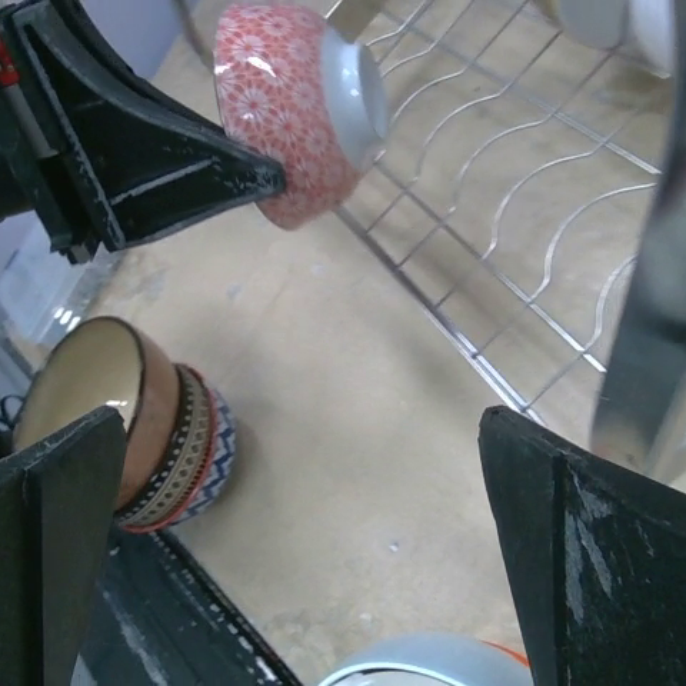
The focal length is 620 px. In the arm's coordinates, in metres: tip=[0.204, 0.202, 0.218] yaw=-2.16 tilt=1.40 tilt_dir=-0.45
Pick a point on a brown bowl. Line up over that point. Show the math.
Brown bowl: at (109, 368)
Going straight down, the gripper lands at: (573, 534)
Offset right in the picture ≈ -0.220 m
Offset up in the picture ≈ 0.106 m
Picture right, in the arm's axes = (cos(yaw), sin(yaw)) = (cos(-2.16), sin(-2.16)) = (-0.556, -0.831)
Picture up, in the arm's axes = (-sin(yaw), cos(yaw)) = (0.831, -0.556)
Move = offset right × picture right + offset up × picture up = -0.220 × (-0.556, -0.831) + 0.106 × (0.831, -0.556) = (0.210, 0.124) m
Goal = tip + move = (0.204, 0.202) + (0.210, 0.124) = (0.414, 0.326) m
Length of the move = √(0.210² + 0.124²) = 0.244 m
Already lined up (within 0.02 m)? 0.244 ≥ 0.02, so no
